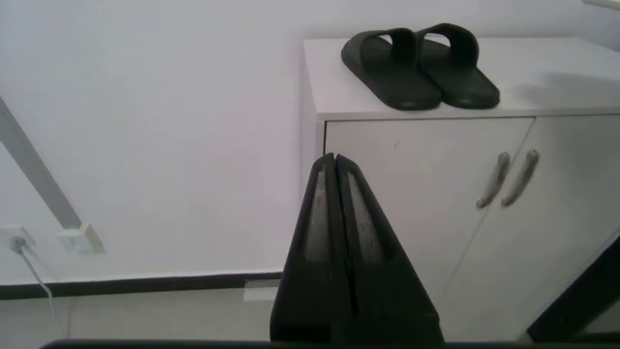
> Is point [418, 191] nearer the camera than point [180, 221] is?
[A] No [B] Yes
[B]
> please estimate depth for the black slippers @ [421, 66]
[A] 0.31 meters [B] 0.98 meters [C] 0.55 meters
[A]
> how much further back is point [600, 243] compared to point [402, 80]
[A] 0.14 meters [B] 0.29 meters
[A]
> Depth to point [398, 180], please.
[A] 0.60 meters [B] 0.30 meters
[B]
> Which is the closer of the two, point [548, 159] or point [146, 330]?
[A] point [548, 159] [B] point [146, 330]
[A]
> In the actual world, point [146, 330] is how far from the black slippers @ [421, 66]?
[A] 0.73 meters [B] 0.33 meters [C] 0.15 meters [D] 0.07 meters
[A]
